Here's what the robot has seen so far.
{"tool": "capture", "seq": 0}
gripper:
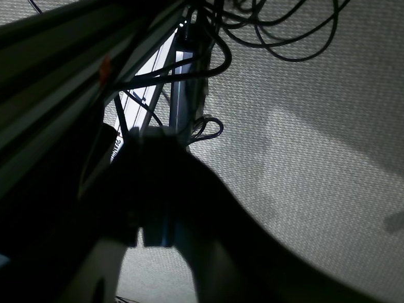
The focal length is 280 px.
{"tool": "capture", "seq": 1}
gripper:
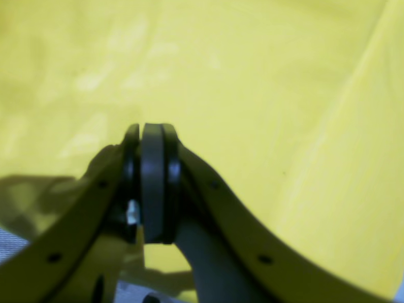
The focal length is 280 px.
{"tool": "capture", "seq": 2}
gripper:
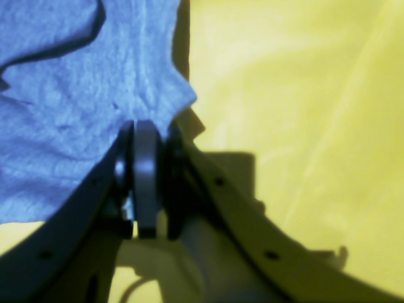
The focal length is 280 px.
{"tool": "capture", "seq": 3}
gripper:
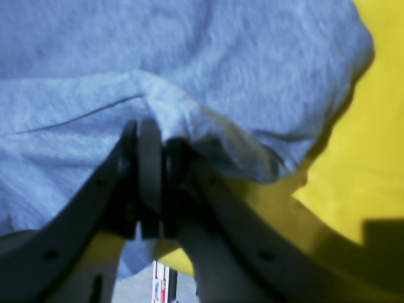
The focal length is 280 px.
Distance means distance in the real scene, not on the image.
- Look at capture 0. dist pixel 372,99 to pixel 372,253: 44 centimetres
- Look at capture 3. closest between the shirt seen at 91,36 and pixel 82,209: pixel 82,209
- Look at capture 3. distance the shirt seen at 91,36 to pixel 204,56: 9 centimetres
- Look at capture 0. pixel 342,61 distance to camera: 54 centimetres
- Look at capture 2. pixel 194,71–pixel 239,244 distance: 12 centimetres
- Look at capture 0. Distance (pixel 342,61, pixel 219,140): 27 centimetres
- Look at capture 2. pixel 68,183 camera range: 15 centimetres
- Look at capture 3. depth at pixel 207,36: 19 centimetres
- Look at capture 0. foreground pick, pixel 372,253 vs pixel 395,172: pixel 395,172
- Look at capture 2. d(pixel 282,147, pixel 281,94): 3 centimetres
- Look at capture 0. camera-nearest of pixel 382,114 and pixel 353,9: pixel 353,9
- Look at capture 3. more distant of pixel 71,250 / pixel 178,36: pixel 178,36
